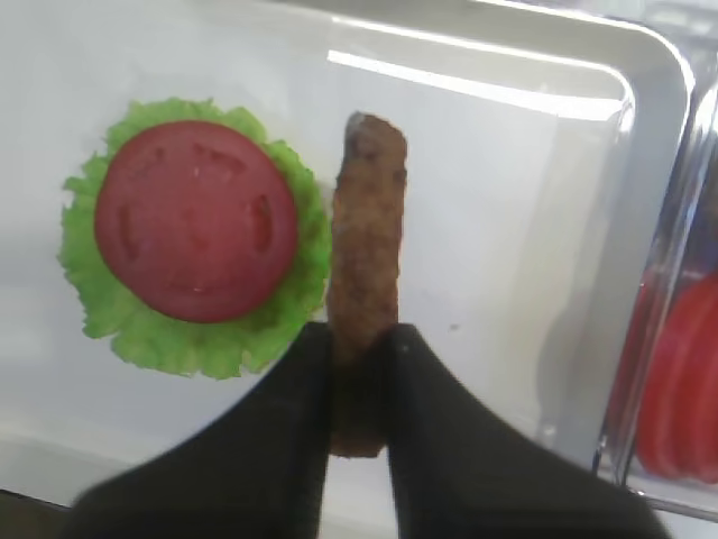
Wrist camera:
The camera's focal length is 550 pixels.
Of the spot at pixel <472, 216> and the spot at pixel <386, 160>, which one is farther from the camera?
The spot at pixel <472, 216>
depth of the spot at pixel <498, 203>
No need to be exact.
About 246 millimeters
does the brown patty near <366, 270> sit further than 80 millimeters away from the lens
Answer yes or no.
Yes
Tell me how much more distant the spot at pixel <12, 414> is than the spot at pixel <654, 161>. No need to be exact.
About 51 millimeters
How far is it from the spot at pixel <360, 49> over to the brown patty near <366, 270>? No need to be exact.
About 161 millimeters
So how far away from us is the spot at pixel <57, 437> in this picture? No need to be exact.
About 277 millimeters
